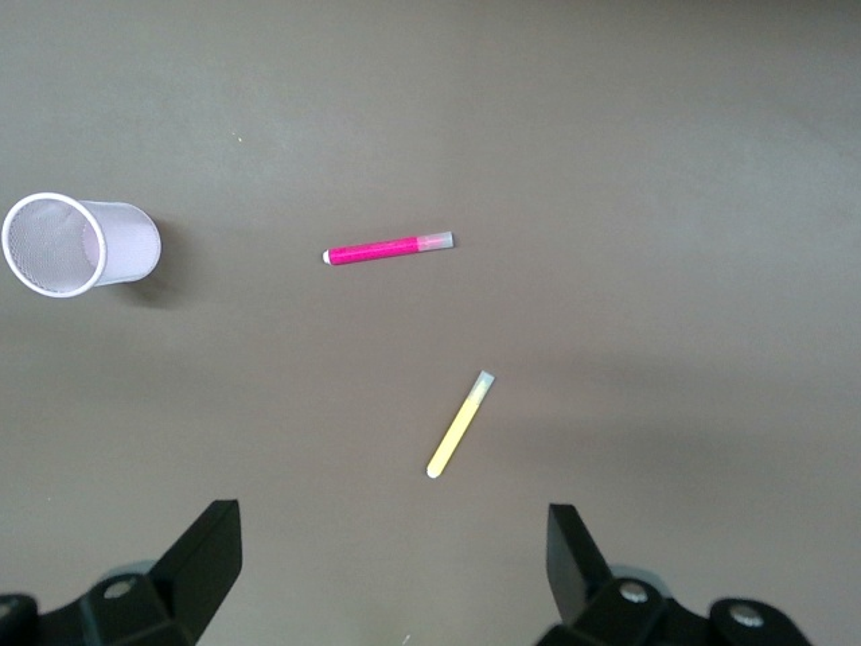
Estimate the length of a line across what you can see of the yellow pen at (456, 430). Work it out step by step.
True size ≈ 13.4 cm
Opposite edges: (430, 477), (489, 373)
Size in the image = sqrt((489 - 430)^2 + (477 - 373)^2) = 120 px
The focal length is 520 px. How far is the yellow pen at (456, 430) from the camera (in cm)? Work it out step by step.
Depth = focal length * true size / size in the image = 520 * 13.4 / 120 = 58.1 cm
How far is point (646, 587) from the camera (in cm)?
10.4
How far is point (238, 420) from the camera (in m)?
0.577
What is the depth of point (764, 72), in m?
0.503
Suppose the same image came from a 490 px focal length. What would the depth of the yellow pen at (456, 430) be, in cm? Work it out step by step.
Depth = focal length * true size / size in the image = 490 * 13.4 / 120 = 54.7 cm
